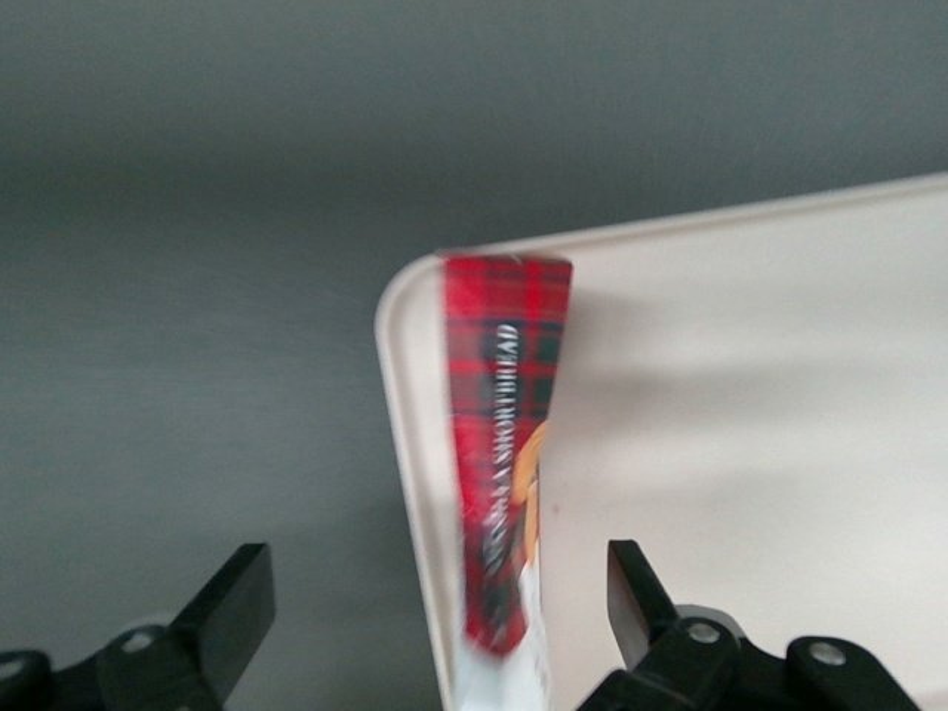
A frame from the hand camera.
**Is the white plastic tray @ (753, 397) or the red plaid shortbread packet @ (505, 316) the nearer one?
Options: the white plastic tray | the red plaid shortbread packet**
the red plaid shortbread packet

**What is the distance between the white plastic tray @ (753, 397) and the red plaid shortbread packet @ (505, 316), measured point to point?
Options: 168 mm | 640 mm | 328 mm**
168 mm

